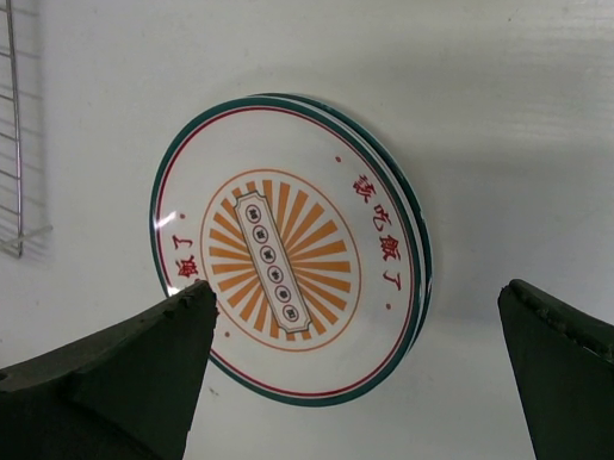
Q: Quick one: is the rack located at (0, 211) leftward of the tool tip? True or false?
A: True
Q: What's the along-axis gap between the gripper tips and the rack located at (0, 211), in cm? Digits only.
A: 19.9
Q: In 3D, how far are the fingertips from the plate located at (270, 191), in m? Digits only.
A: 0.130
